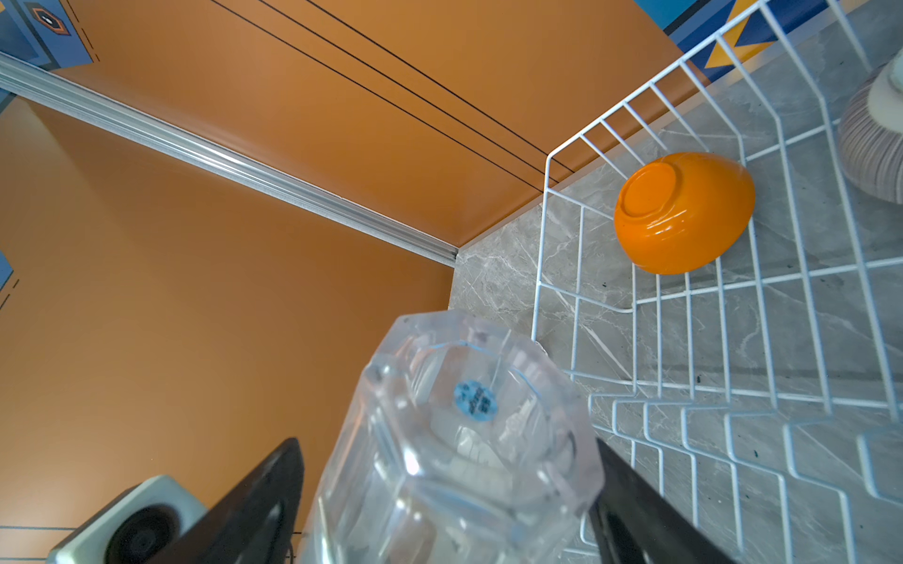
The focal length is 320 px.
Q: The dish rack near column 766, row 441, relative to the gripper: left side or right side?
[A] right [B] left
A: [A]
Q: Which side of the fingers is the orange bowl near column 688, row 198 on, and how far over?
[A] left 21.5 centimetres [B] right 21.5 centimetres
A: [B]
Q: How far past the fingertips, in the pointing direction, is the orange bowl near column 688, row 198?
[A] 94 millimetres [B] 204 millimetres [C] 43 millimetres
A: [B]
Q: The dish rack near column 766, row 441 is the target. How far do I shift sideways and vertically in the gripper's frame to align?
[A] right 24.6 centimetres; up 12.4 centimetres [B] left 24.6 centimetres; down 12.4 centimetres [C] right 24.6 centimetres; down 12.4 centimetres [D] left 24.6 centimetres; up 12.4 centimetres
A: [C]
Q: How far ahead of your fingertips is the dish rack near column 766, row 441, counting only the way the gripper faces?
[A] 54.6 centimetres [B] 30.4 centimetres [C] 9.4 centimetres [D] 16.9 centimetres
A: [C]
